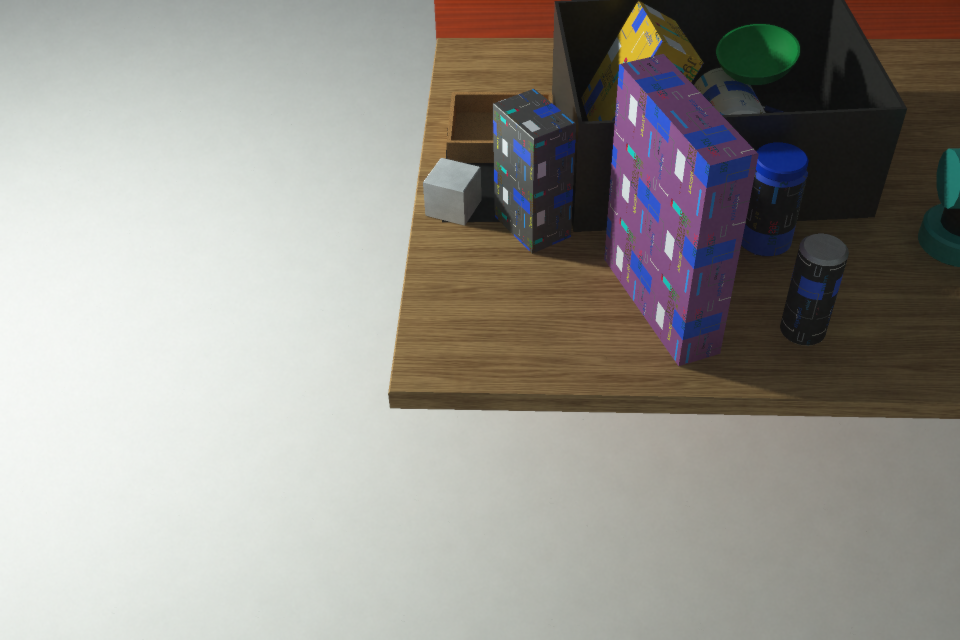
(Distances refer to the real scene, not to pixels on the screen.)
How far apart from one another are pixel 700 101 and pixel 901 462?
1168 mm

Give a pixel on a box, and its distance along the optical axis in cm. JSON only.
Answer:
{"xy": [533, 169], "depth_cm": 130.7}

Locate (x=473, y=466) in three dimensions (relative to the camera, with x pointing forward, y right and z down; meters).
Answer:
(2.050, -0.012, 0.276)

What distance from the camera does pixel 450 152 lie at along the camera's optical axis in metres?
1.53

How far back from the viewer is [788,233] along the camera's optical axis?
1.36 meters

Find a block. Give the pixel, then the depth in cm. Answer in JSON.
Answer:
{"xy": [452, 191], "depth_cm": 141.2}

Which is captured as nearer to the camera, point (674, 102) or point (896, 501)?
point (674, 102)

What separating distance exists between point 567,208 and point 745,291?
0.804 ft

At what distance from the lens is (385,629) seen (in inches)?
71.39

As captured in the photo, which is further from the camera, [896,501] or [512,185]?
[896,501]

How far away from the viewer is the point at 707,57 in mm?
1596

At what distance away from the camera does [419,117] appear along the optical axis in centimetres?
286.9

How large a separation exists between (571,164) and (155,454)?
44.96 inches

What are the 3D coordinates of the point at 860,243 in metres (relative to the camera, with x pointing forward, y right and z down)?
(1.403, 0.491, -0.099)

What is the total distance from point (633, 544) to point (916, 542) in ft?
1.62

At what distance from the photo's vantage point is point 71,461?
6.825 feet

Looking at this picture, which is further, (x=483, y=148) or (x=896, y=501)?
(x=896, y=501)

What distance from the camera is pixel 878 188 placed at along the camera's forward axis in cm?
140.5

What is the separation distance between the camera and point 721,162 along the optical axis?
1060mm
